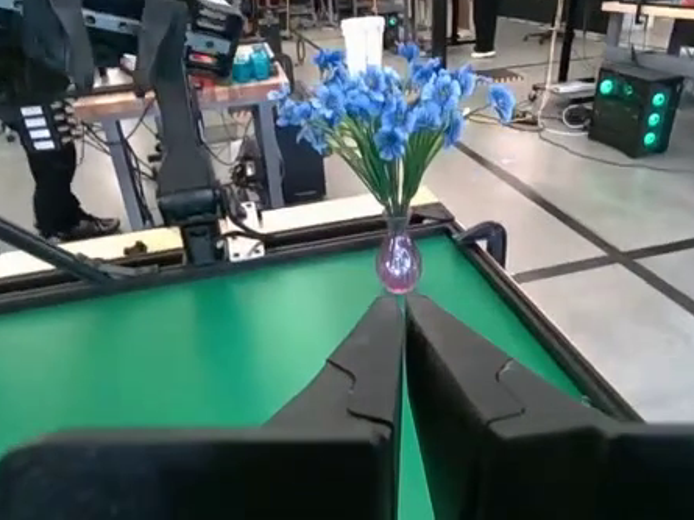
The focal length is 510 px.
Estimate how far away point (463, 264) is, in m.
0.705
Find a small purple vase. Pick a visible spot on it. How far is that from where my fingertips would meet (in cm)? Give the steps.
Where the fingertips would meet: at (392, 321), depth ~ 10.9 cm
Small purple vase: at (398, 256), depth ~ 63.8 cm
Ahead = object depth - fingertip depth = 63.8 - 10.9 = 52.9 cm
Right of the fingertips ~ 5.9 cm
Down from the fingertips ~ 0.9 cm
Distance = sqrt(ahead**2 + right**2 + down**2) = sqrt(52.9**2 + 5.9**2 + 0.9**2) = 53.2 cm
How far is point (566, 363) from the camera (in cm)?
51.7
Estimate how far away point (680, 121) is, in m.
3.483
